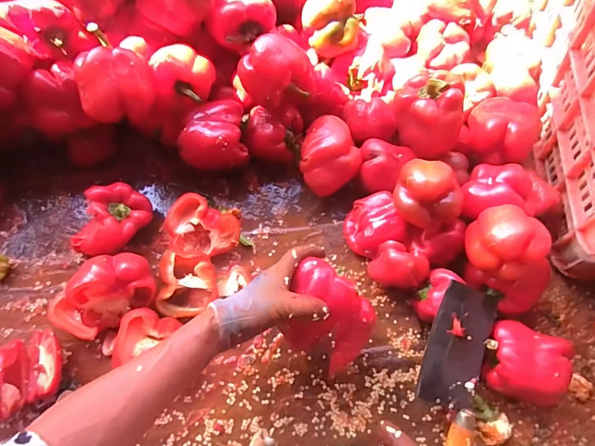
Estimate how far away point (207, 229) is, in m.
0.50
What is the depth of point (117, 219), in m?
0.50
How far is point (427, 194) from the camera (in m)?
0.45
